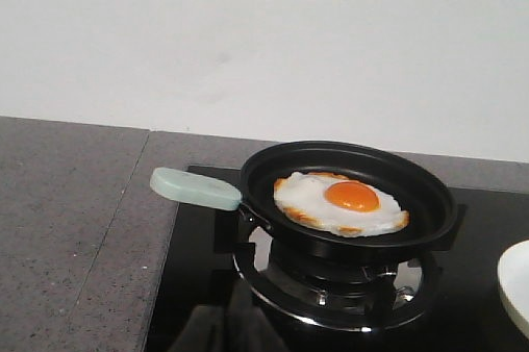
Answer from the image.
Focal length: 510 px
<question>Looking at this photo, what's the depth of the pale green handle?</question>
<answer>327 millimeters, roughly.</answer>
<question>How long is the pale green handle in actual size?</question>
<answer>About 64 millimeters.</answer>
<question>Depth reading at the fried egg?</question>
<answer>Approximately 402 millimeters.</answer>
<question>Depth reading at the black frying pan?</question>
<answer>441 millimeters.</answer>
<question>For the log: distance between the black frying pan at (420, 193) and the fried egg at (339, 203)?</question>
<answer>Best guess: 87 millimeters.</answer>
